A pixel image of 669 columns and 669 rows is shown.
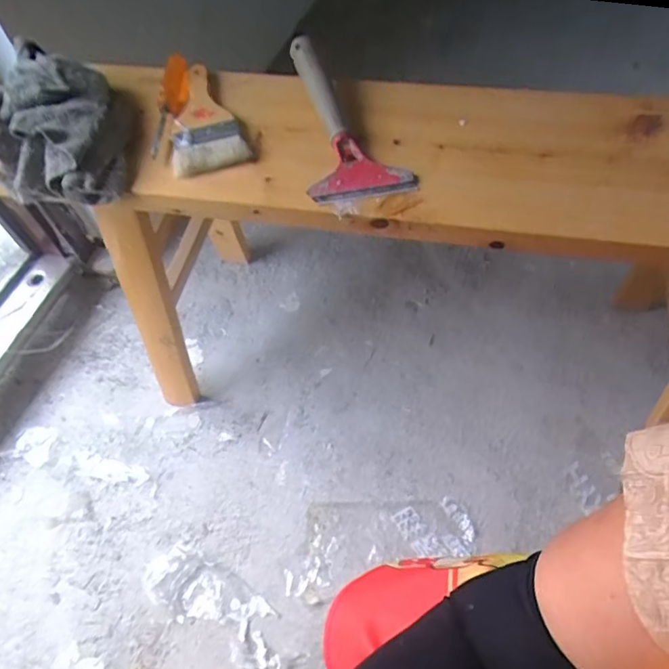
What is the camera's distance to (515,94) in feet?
1.850

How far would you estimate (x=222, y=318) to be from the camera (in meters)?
0.961

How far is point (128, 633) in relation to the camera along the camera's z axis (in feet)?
2.288

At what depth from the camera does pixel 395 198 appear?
0.507m

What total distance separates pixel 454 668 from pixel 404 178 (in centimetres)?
39.5

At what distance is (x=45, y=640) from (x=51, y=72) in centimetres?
68.9

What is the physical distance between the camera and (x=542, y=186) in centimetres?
49.7

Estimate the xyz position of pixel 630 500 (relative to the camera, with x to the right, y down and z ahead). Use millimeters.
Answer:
(137, 77, 247)

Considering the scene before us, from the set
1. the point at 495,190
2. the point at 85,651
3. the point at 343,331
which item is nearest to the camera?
the point at 495,190

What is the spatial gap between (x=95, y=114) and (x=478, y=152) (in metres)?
0.383

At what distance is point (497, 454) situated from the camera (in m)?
0.798

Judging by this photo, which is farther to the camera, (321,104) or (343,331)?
(343,331)

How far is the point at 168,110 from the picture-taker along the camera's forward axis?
23.04 inches

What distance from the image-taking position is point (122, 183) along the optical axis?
20.58 inches

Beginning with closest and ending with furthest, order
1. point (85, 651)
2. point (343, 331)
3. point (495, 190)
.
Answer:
point (495, 190), point (85, 651), point (343, 331)

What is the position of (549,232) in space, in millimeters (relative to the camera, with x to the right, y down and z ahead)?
(191, -90, 473)

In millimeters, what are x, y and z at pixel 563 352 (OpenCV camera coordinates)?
(379, 30, 882)

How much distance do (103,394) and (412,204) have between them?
64.7cm

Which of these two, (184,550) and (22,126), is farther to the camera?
(184,550)

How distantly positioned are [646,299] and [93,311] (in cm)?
96.5

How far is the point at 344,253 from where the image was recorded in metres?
1.017

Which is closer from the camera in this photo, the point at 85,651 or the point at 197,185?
the point at 197,185

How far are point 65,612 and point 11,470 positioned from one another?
0.242 meters
